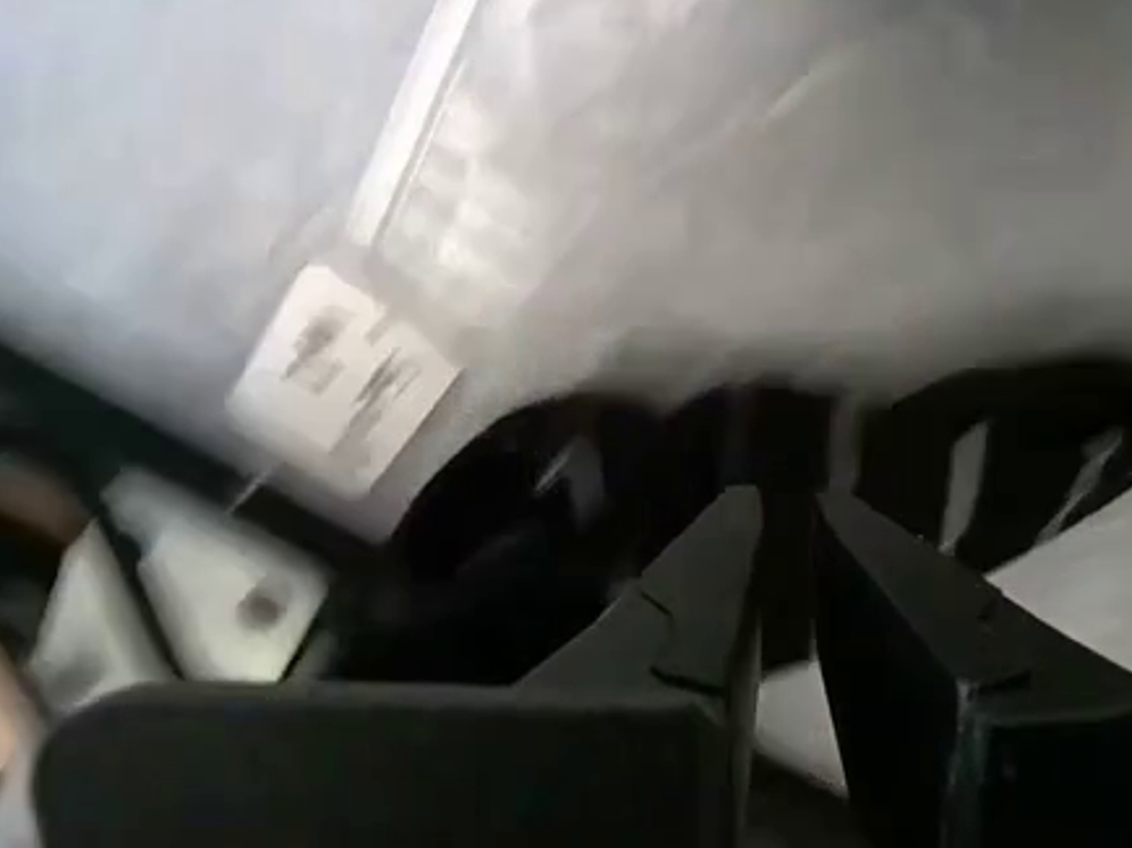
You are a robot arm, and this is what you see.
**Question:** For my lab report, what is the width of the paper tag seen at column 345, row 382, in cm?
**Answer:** approx. 3.3 cm

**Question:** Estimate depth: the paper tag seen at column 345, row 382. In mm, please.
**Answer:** approx. 160 mm

